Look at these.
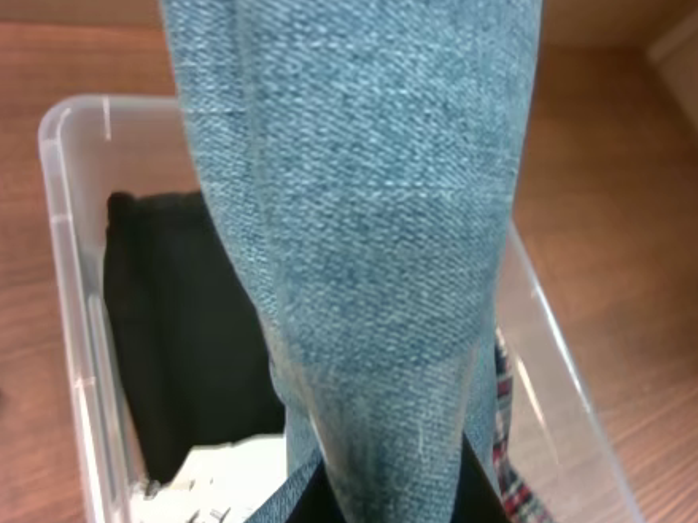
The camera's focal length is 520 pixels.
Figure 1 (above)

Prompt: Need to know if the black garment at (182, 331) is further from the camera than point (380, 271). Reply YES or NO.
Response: YES.

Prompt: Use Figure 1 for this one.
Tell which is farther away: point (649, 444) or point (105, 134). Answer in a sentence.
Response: Point (649, 444), it's more distant.

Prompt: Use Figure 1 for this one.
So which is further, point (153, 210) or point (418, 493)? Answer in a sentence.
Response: I'd go with point (153, 210).

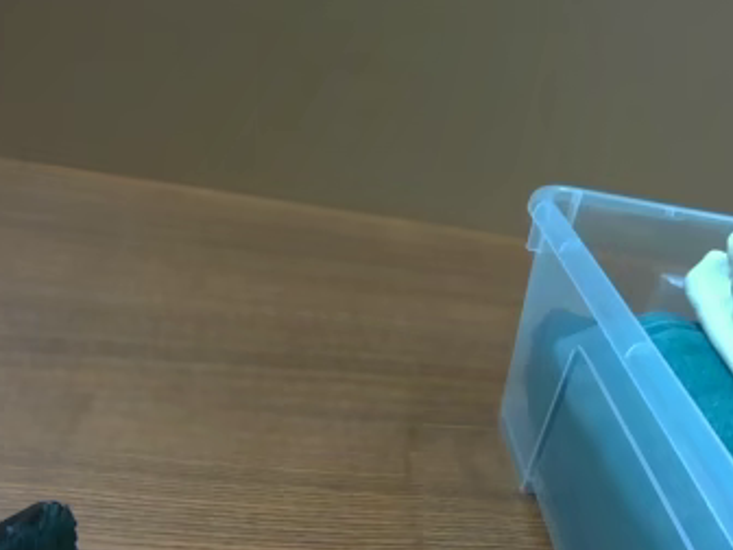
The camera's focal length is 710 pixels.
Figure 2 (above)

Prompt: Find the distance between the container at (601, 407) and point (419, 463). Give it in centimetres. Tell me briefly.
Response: Roughly 11.5 cm in a straight line.

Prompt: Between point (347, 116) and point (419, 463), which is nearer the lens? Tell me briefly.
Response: Going with point (419, 463).

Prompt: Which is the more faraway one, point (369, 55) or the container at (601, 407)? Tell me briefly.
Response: Looks like point (369, 55).

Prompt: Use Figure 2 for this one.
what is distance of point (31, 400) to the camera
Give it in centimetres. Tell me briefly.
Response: Somewhere near 35.5 cm.

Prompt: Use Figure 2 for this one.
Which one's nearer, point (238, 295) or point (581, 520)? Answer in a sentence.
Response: It's point (581, 520).

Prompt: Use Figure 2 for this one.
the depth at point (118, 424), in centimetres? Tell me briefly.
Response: Roughly 35.1 cm from the viewpoint.

